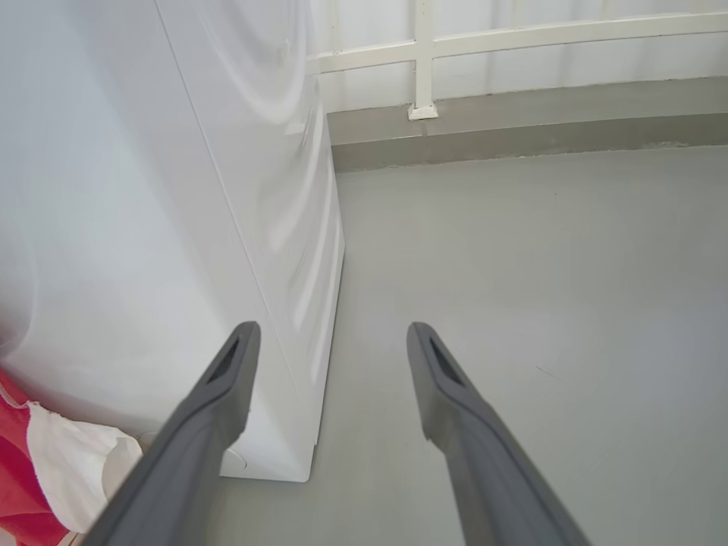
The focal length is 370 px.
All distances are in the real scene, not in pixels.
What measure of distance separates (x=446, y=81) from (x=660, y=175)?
21.37 inches

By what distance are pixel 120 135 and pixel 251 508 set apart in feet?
1.331

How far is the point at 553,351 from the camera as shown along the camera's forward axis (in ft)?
1.687

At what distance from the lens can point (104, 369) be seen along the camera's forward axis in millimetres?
251

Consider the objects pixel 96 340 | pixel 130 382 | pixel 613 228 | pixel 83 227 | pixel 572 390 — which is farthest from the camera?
pixel 613 228

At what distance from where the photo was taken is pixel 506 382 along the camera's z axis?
1.591ft

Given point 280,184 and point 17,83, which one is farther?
point 280,184

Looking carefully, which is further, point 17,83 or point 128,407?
point 128,407

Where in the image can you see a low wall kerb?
(519, 130)

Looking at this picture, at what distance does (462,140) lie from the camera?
0.893 meters

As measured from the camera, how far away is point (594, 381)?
18.81 inches

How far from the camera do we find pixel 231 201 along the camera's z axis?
0.213 metres

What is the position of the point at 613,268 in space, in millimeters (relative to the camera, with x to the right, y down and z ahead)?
(383, -7, 615)

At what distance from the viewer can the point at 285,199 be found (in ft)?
1.049

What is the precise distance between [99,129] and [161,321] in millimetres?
117

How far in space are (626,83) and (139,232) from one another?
4.027ft

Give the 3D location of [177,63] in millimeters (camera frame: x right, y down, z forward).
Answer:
(-85, -96, 159)

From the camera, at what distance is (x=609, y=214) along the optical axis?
71.2 cm
